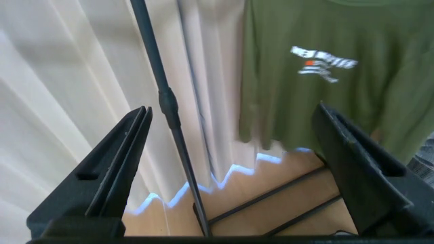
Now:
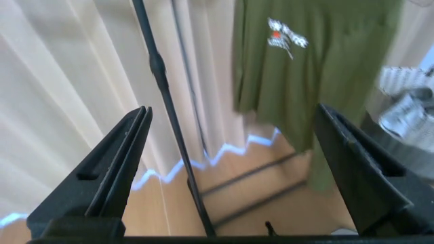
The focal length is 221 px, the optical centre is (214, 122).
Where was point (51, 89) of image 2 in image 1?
[44, 118]
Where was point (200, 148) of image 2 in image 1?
[207, 170]
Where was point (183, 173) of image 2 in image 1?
[188, 197]
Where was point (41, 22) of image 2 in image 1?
[31, 47]
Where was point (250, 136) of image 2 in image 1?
[258, 154]
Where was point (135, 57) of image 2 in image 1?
[138, 81]
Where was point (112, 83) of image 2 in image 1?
[112, 108]
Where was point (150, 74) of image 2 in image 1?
[154, 97]
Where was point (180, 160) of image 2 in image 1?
[185, 183]
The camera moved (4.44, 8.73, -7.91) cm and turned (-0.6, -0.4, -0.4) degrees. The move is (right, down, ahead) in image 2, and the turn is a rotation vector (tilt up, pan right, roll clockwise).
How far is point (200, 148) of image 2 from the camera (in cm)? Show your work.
Same point in image 1: (207, 170)
Lens distortion: small
Without the rotation = (207, 170) rotated by (0.6, 0.4, 0.4) degrees = (208, 168)
Disparity in y = 168 - 148 = 20 px
Pixels from centre = 168 - 122 = 46 px
Depth = (focal length × move down - pixels from centre × move ahead) / disparity = (221 × 8.73 - 46 × (-7.91)) / 20 = (1929.33 - (-363.86)) / 20 = 2293.19 / 20 = 114.7 cm
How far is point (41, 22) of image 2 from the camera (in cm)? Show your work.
Same point in image 1: (31, 47)
Lens distortion: small
Without the rotation = (31, 47) rotated by (0.6, 0.4, 0.4) degrees = (33, 44)
Disparity in y = 44 - 22 = 22 px
Pixels from centre = 44 - 122 = -78 px
Depth = (focal length × move down - pixels from centre × move ahead) / disparity = (221 × 8.73 - (-78) × (-7.91)) / 22 = (1929.33 - 616.98) / 22 = 1312.35 / 22 = 59.7 cm
